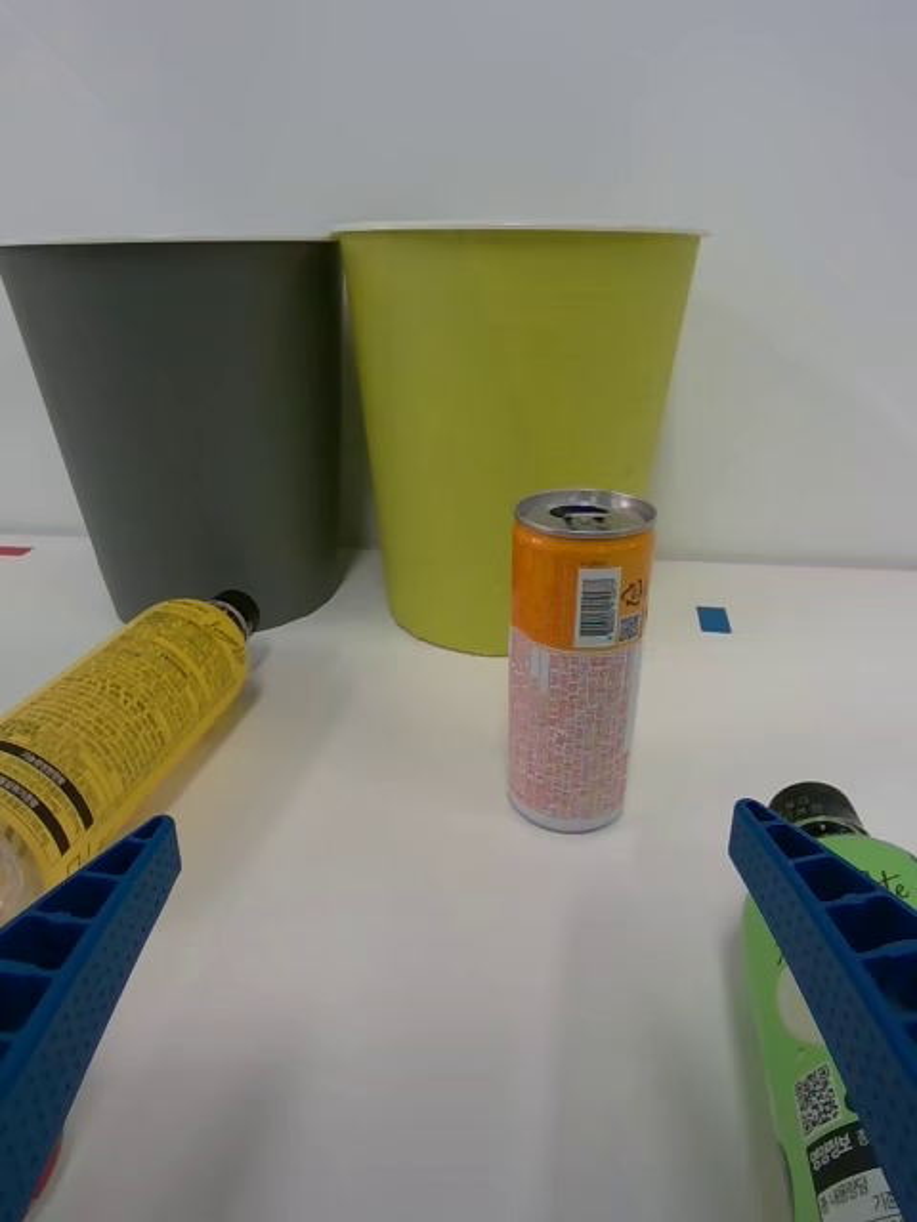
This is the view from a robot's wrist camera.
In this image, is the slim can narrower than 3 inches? yes
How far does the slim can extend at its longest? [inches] 5 inches
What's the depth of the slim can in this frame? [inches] 11 inches
